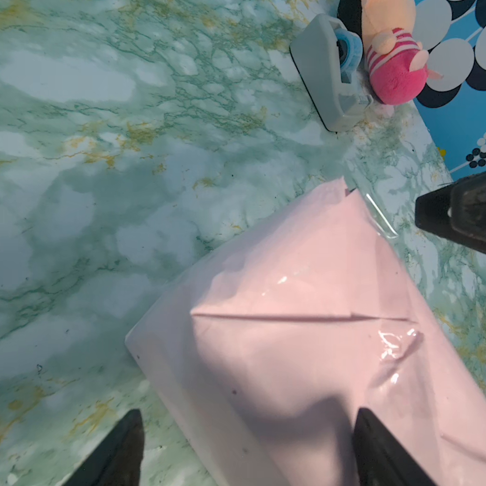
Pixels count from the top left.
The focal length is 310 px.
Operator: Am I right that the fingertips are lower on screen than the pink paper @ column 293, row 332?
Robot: yes
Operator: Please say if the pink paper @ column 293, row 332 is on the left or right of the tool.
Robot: right
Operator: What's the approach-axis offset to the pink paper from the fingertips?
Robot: 0.008m
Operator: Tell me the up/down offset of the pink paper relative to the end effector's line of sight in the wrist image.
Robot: up 0.027m
